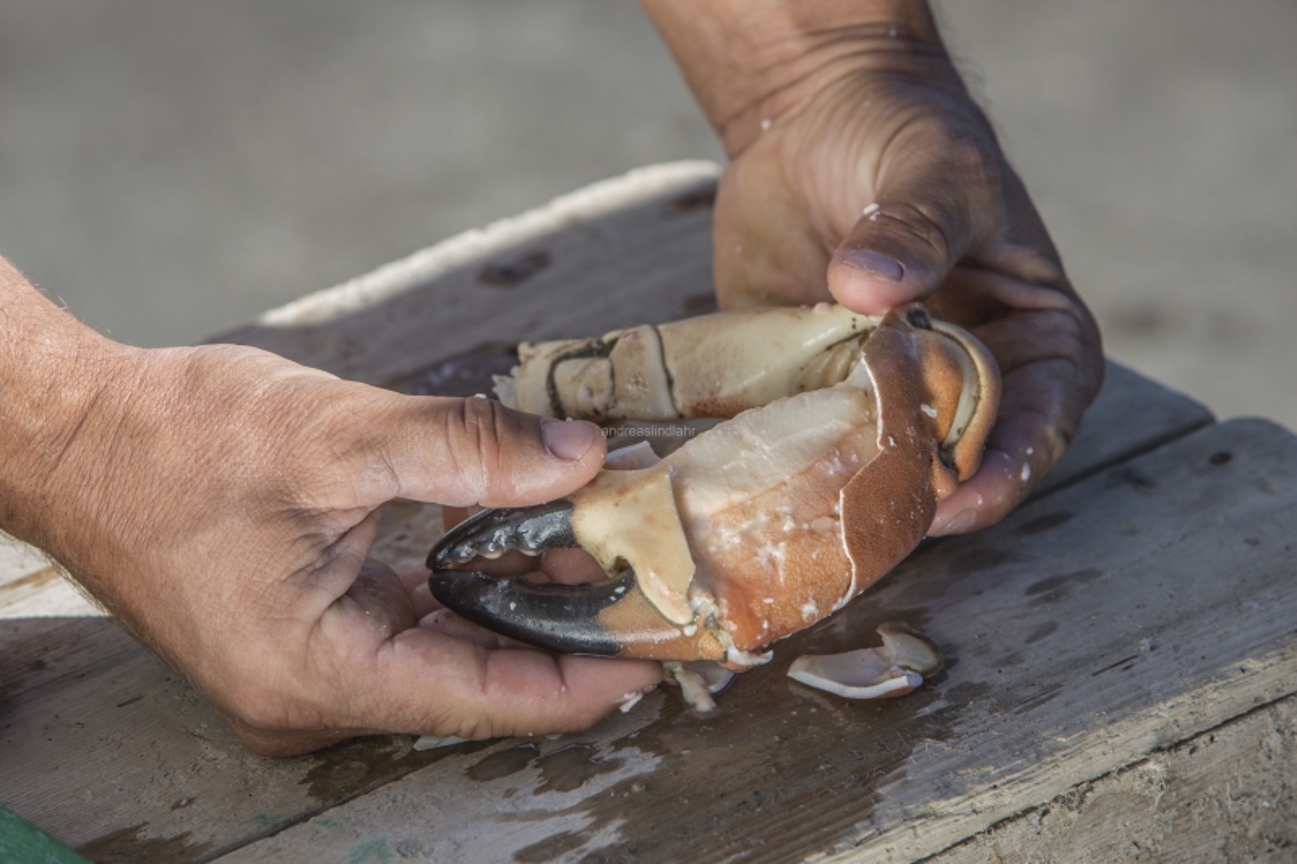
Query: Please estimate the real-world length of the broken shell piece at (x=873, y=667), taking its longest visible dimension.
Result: 1.5 in
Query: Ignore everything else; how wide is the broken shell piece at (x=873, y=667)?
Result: 0.7 in
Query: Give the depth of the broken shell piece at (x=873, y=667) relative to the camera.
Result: 17.9 in
